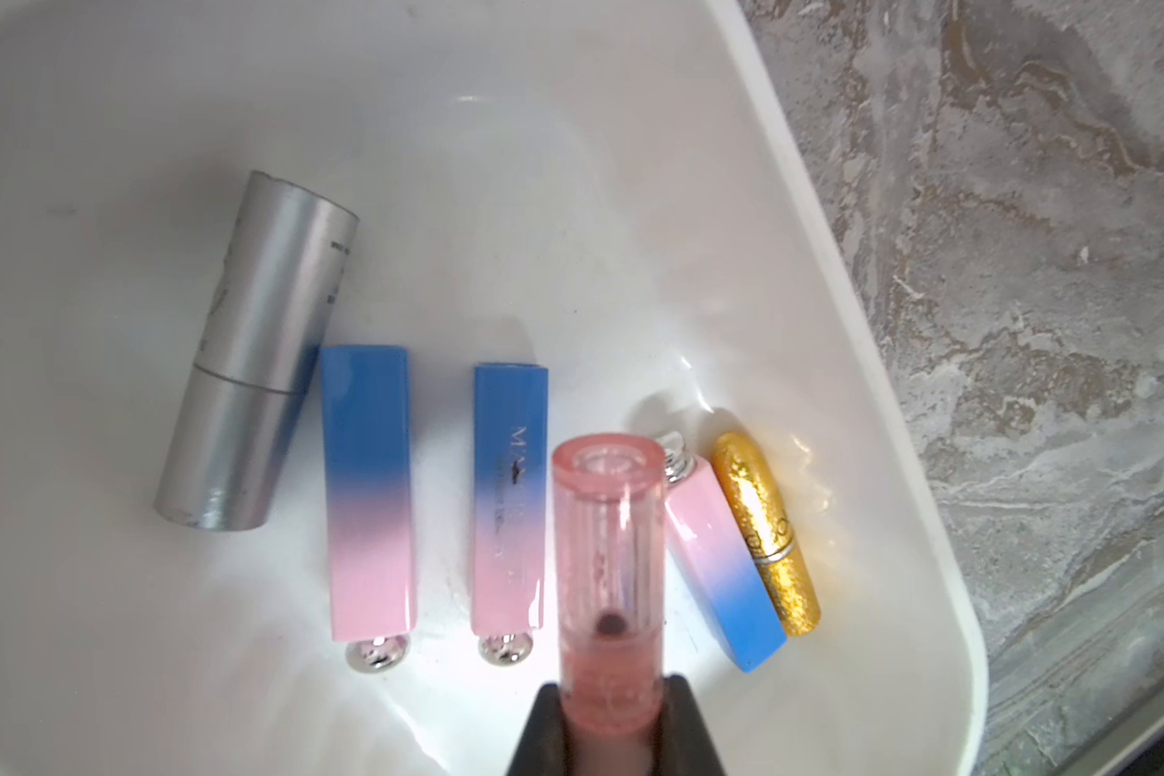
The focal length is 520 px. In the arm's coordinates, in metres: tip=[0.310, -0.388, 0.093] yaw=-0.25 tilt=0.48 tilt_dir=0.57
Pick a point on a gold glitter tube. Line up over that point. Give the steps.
Gold glitter tube: pixel (741, 467)
Spot straight below the gripper: (612, 701)
Error right in the picture ≈ 0.062 m
Error up in the picture ≈ 0.023 m
Picture right, in the arm's axes = (cos(yaw), sin(yaw)) = (cos(-0.25), sin(-0.25)) = (0.969, -0.247)
Picture up, in the arm's axes = (-sin(yaw), cos(yaw)) = (0.247, 0.969)
Move = error right × picture right + error up × picture up = 0.062 × (0.969, -0.247) + 0.023 × (0.247, 0.969) = (0.066, 0.007) m
Target = tip + move = (0.310, -0.388) + (0.066, 0.007) = (0.376, -0.381) m
Distance to move = √(0.066² + 0.007²) = 0.066 m
Lined up already (within 0.02 m)? 0.066 ≥ 0.02, so no
